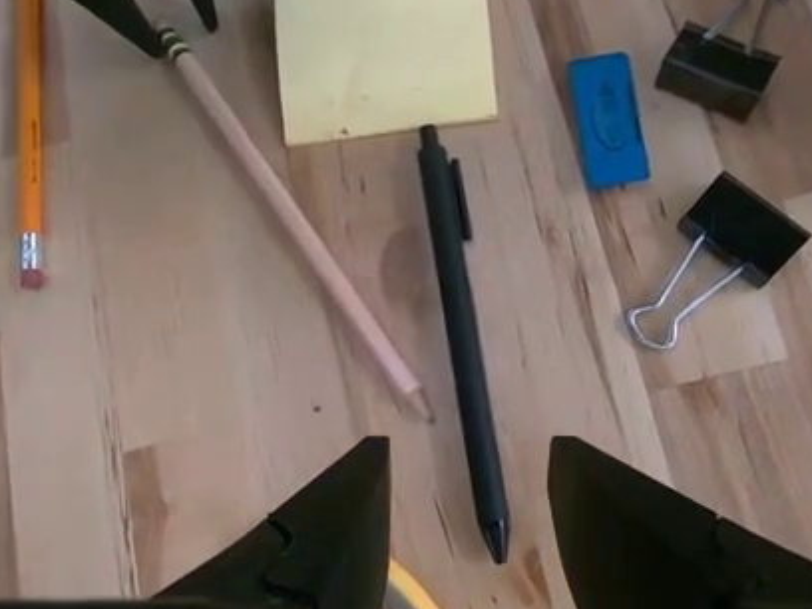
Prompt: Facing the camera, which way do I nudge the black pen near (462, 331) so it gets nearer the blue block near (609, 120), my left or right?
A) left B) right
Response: A

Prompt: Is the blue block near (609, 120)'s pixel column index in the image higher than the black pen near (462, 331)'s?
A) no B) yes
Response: B

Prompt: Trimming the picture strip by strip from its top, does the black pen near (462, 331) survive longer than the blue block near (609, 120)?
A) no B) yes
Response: B

